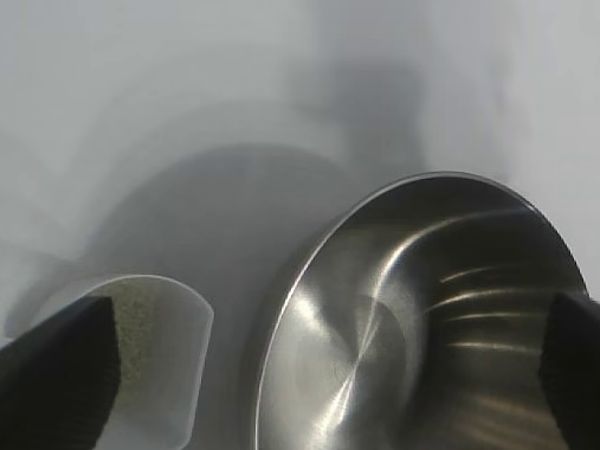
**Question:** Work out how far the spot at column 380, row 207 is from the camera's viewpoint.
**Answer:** The depth is 0.318m.

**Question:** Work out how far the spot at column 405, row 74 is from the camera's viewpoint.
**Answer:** The depth is 0.411m.

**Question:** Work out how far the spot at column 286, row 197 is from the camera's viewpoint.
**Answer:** The depth is 0.361m.

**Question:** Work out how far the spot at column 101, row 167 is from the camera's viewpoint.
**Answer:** The depth is 0.313m.

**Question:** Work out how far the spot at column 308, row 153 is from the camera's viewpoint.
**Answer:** The depth is 0.370m.

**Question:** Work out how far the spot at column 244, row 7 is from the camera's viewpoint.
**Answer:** The depth is 0.356m.

